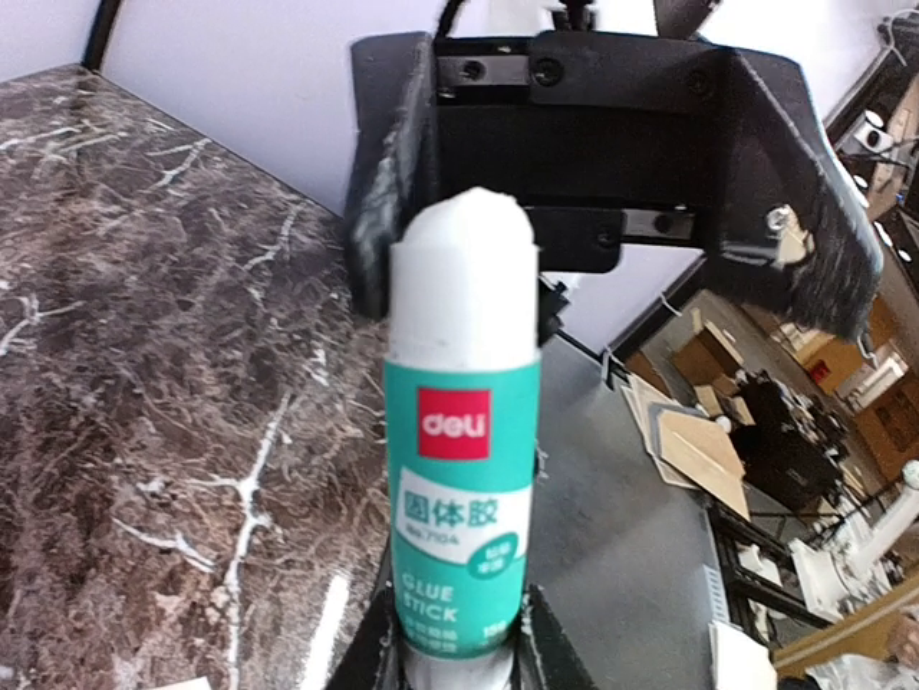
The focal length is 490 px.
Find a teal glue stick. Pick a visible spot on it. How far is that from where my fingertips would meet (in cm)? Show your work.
Where the fingertips would meet: at (459, 608), depth: about 9.2 cm
Teal glue stick: at (461, 377), depth: about 6.4 cm
Forward = object depth - fingertip depth = 6.4 - 9.2 = -2.8 cm
Right of the fingertips: about -0.1 cm
Down from the fingertips: about -5.0 cm
Total distance = sqrt(forward^2 + right^2 + down^2) = sqrt((-2.8)^2 + (-0.1)^2 + (-5.0)^2) = 5.7 cm
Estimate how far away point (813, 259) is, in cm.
6.9
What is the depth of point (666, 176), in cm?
12.6
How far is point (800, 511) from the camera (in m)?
3.091
